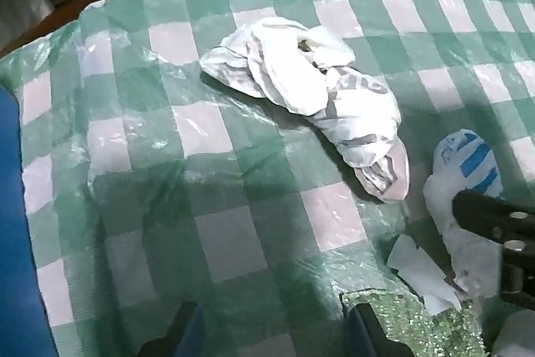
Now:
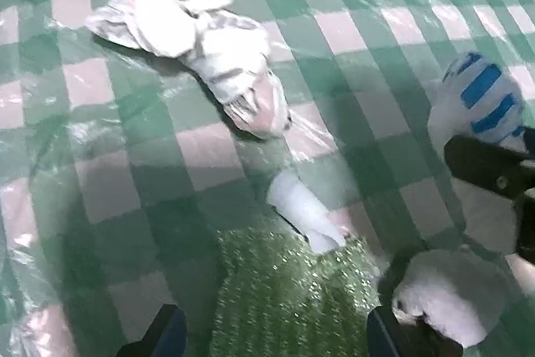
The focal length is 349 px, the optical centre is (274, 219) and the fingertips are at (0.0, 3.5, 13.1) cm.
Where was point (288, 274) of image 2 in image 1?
[416, 337]
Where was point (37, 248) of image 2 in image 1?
[154, 307]
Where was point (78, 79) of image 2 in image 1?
[190, 124]
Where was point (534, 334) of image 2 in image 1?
out of view
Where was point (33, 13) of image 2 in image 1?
[129, 43]
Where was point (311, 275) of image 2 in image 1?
[434, 338]
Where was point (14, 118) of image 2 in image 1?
[119, 160]
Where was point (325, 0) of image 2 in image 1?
[426, 55]
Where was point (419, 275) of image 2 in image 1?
[515, 333]
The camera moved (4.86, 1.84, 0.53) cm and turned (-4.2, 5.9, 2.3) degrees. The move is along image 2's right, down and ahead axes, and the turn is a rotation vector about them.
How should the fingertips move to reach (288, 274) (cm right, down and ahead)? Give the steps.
Same point in image 1: (416, 337)
Lens distortion: too large to triangulate
Depth by eye ≈ 16.0 cm
Right of the camera = (x - centre x) · depth / focal length = (288 - 274) · 16.0 / 349 = 0.6 cm
Down from the camera = (y - centre y) · depth / focal length = (274 - 219) · 16.0 / 349 = 2.5 cm
From the fingertips = (right, down, depth) - fingertips = (0.6, 2.5, 16.0) - (0.0, 3.5, 13.1) = (0.6, -1.0, 2.9) cm
If I closed now, would that point be between the fingertips? no
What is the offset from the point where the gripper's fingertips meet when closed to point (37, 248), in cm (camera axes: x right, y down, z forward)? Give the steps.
Same point in image 1: (154, 307)
Lens distortion: too large to triangulate
Depth by eye ≈ 14.7 cm
Right of the camera ≈ -12.0 cm
Down from the camera ≈ 1.5 cm
From the fingertips = (right, down, depth) - fingertips = (-12.0, 1.5, 14.7) - (0.0, 3.5, 13.1) = (-12.0, -2.0, 1.6) cm
If I closed now, would that point be between the fingertips? no
